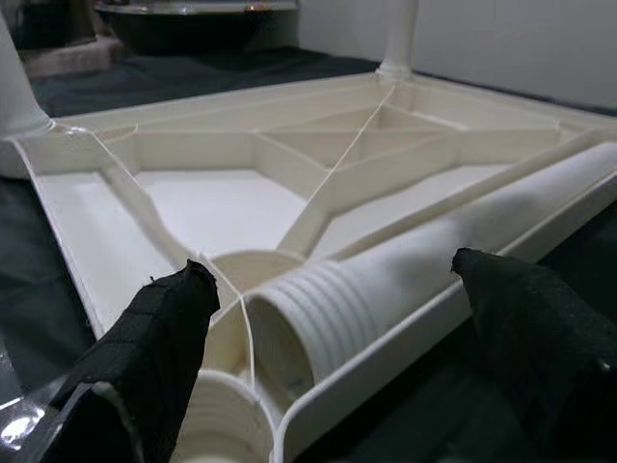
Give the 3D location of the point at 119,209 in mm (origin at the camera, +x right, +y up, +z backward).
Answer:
(-121, 13, -248)

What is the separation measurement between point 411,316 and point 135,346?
4.25 inches

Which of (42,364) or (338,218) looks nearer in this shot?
(42,364)

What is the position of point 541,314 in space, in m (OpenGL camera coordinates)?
(0.042, -0.015, -0.070)

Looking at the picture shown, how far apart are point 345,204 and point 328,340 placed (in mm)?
147

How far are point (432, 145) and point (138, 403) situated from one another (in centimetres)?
29.5

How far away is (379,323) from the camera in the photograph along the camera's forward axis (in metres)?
0.140

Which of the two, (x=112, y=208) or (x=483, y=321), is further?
(x=112, y=208)

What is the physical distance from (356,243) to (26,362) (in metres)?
0.149

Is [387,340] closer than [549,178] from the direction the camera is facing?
Yes

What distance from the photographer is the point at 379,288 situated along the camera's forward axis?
0.146 metres

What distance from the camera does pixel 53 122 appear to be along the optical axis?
0.307 metres

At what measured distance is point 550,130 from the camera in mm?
344

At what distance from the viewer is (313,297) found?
0.134m

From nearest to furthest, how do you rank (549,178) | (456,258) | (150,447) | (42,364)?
(150,447), (456,258), (42,364), (549,178)

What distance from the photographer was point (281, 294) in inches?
5.26

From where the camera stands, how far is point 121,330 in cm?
6.7

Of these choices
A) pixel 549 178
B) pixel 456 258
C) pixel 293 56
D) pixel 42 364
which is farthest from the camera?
pixel 293 56

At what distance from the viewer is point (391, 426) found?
0.145 m

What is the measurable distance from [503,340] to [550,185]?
190 millimetres

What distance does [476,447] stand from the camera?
14.2cm

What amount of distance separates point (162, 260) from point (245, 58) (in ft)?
2.364

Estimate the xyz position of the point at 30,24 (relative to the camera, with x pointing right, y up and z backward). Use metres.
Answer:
(-0.608, 0.447, -0.852)
